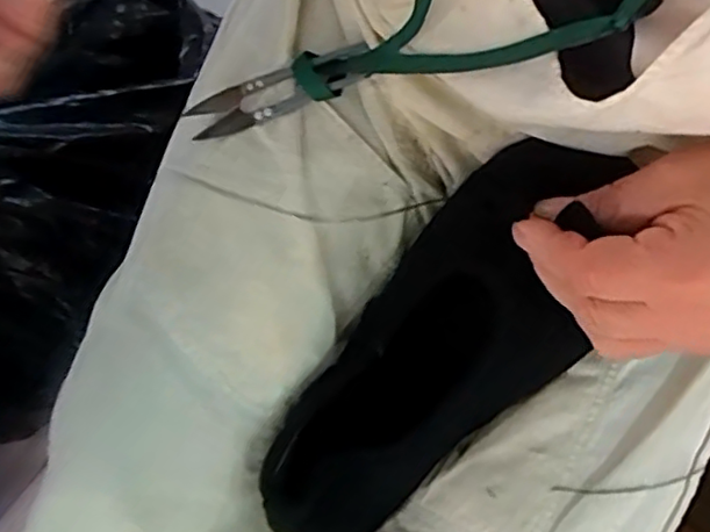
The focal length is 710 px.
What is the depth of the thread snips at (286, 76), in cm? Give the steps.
Edges: (211, 122), (366, 50)
Physical span ≈ 9.0 cm
Apparent span = sqrt((366 - 211)^2 + (122 - 50)^2) = 171 px
Depth = focal length * physical span / apparent span = 710 * 9.0 / 171 = 37.4 cm
